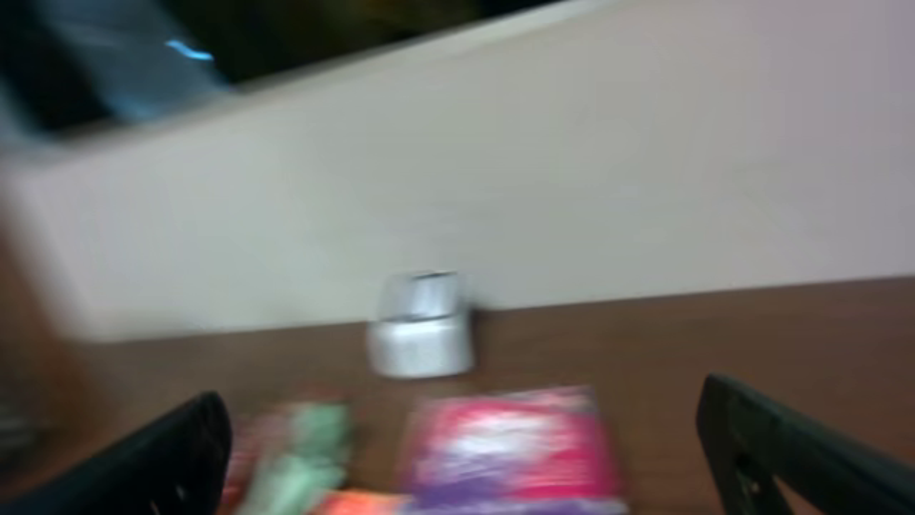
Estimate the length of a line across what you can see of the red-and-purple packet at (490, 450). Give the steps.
Actual size ≈ 17.5 cm
Edges: (408, 450), (609, 450)
Size in pixels = 609 − 408 = 201 px
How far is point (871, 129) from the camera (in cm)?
47.8
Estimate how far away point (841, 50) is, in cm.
46.3
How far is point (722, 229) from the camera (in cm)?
54.9
